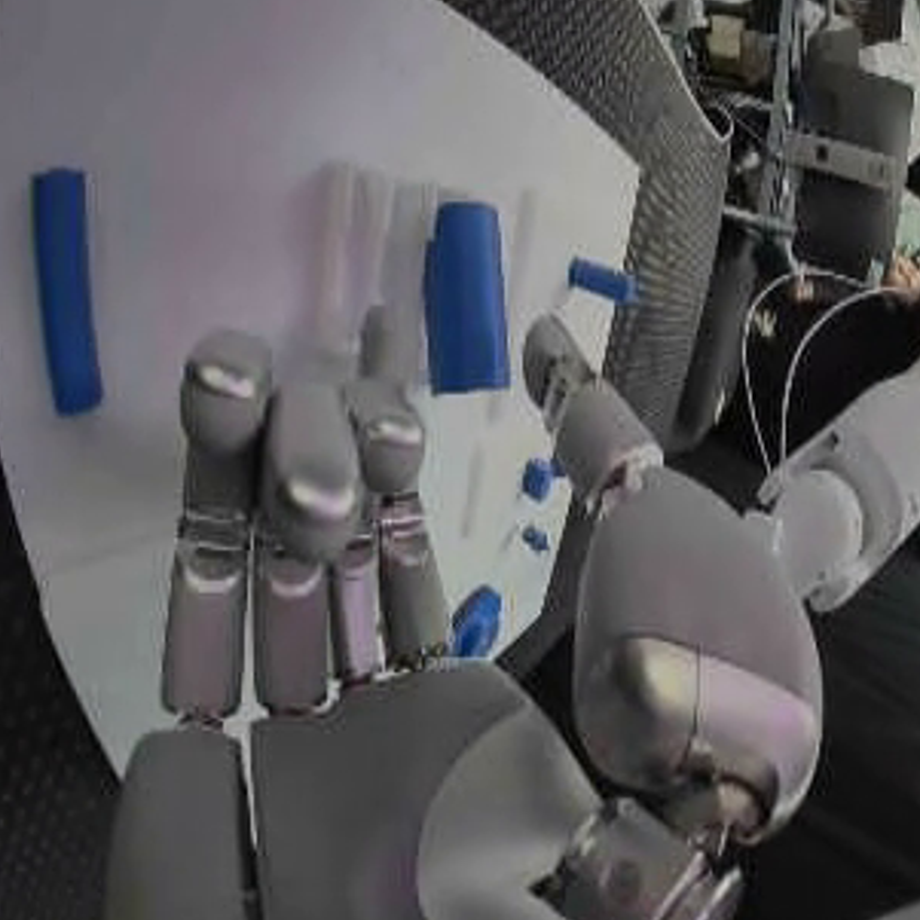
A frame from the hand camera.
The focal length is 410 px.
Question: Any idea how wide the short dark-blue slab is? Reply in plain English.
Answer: The real-world width of the short dark-blue slab is close to 2.9 cm.

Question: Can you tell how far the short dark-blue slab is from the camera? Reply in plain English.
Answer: The z-distance from the camera to the short dark-blue slab is 15.0 cm.

